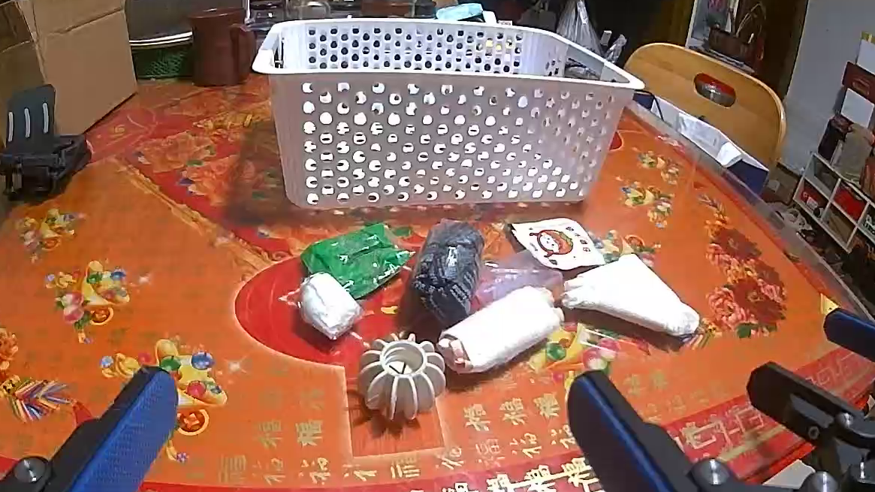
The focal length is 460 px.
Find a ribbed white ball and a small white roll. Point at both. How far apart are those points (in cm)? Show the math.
Ribbed white ball: at (400, 377), depth: about 20.7 cm
Small white roll: at (327, 304), depth: about 25.9 cm
Gap across the image: about 4.7 cm
Depth gap = 25.9 - 20.7 = 5.2 cm
Total distance = sqrt(gap across the image^2 + depth gap^2) = sqrt(4.7^2 + 5.2^2) = 7.0 cm
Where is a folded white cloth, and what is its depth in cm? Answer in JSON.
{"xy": [629, 294], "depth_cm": 27.0}
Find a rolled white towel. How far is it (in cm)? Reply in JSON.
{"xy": [502, 330], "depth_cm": 24.1}
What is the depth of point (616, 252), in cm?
34.2
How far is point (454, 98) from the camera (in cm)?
30.2
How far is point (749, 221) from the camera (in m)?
0.394
